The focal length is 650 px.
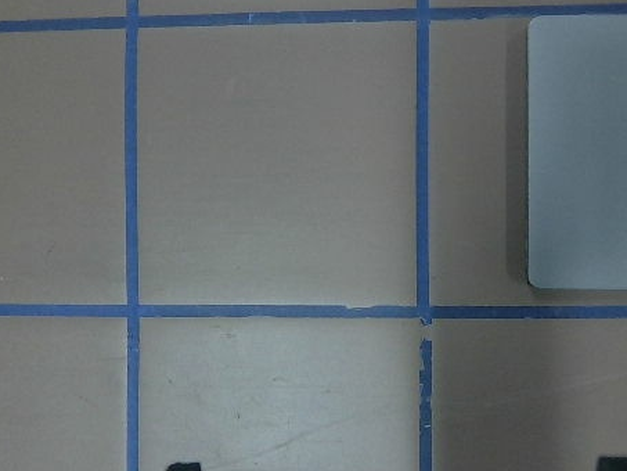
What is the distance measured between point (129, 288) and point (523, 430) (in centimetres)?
33.2

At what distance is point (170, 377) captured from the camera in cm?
52.8

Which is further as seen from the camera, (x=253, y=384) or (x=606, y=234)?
(x=253, y=384)

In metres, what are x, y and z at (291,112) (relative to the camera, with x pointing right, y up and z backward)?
(-0.017, 0.095, -0.506)

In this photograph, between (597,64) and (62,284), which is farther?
(62,284)

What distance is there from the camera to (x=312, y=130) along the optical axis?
19.88 inches

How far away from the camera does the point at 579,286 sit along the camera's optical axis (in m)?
0.482

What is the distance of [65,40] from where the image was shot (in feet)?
1.719

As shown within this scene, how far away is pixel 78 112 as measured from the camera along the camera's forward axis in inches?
20.76

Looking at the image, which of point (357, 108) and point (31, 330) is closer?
point (357, 108)

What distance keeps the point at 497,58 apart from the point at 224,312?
28.8 centimetres

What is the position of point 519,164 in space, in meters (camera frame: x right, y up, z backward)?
(0.157, 0.054, -0.486)

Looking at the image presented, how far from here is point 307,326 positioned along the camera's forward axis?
1.683 ft

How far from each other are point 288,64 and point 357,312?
0.656ft

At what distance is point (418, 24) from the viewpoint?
19.28 inches

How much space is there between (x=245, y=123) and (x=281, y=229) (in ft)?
0.285

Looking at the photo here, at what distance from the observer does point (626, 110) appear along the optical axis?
470 millimetres

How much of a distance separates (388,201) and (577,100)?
16.0 cm

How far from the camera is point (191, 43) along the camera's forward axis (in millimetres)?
512

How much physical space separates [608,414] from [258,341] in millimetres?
280

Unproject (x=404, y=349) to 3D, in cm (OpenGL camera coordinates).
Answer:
(7.2, -9.0, -50.4)
